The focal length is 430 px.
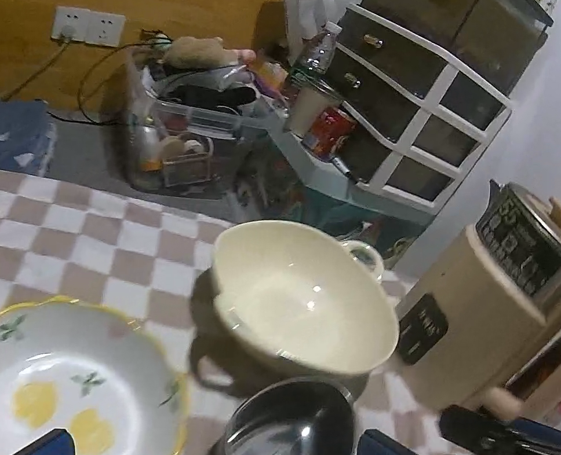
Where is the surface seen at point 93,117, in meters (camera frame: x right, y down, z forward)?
(-0.458, -0.301, 1.012)

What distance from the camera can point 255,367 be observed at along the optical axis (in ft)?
1.114

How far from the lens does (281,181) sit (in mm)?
804

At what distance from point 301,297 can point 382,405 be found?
13.7cm

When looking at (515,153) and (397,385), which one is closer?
(397,385)

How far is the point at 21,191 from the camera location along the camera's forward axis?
388mm

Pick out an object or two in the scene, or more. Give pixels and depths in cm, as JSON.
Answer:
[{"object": "checked tablecloth", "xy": [79, 235], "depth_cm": 37.4}]

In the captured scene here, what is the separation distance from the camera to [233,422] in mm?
241

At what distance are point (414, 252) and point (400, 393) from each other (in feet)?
1.821

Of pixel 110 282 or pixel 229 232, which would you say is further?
pixel 229 232

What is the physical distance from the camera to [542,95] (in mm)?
676

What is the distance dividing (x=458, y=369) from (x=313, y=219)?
44.6 centimetres

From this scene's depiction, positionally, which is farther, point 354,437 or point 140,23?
point 140,23

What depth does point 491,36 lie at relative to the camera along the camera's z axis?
0.628m

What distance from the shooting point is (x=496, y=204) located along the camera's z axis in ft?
1.205

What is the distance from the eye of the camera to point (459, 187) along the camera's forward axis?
822mm

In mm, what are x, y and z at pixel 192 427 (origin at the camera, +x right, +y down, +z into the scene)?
(-59, 136, 270)

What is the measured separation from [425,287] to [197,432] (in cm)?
26.0
